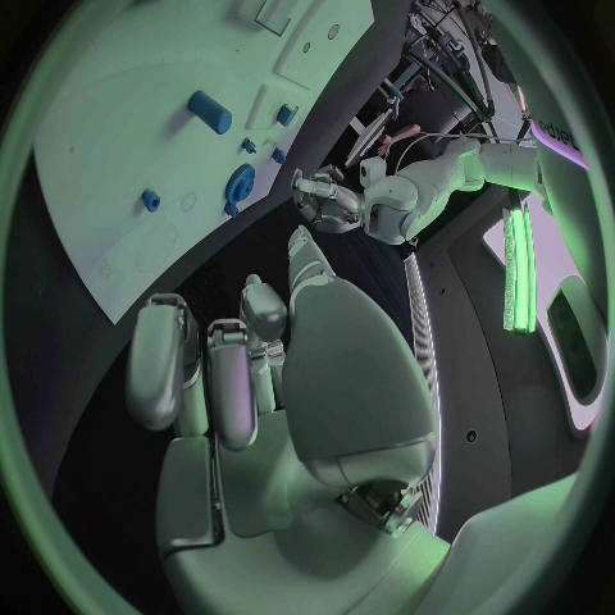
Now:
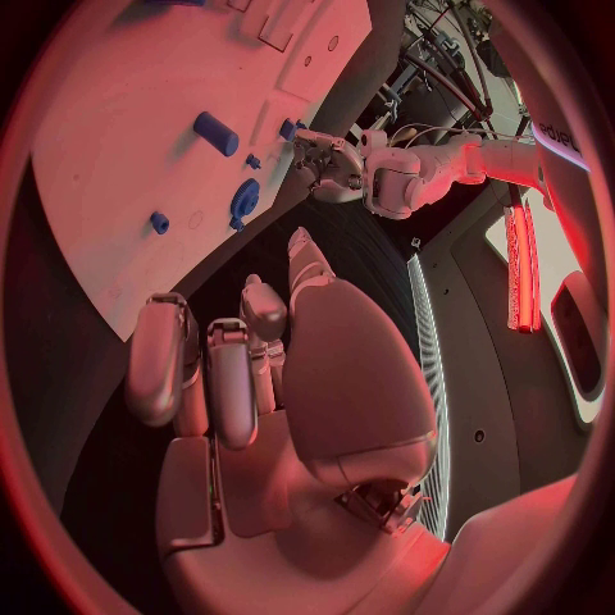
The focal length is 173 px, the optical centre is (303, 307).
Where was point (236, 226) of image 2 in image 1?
[231, 211]
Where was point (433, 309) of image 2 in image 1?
[429, 309]
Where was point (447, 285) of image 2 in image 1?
[444, 285]
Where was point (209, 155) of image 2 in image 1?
[203, 135]
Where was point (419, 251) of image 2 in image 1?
[417, 250]
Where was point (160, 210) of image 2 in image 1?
[152, 188]
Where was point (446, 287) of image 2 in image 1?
[442, 287]
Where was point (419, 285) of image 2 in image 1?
[415, 283]
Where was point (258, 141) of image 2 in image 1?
[254, 125]
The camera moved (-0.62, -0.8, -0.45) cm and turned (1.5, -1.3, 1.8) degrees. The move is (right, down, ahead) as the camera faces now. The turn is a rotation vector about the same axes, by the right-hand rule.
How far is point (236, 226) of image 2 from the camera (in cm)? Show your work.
In image 1: (231, 211)
Lens distortion: too large to triangulate
Estimated depth ~ 27.6 cm
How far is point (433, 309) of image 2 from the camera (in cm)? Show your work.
In image 1: (429, 309)
Lens distortion: too large to triangulate
Estimated depth ~ 171.3 cm
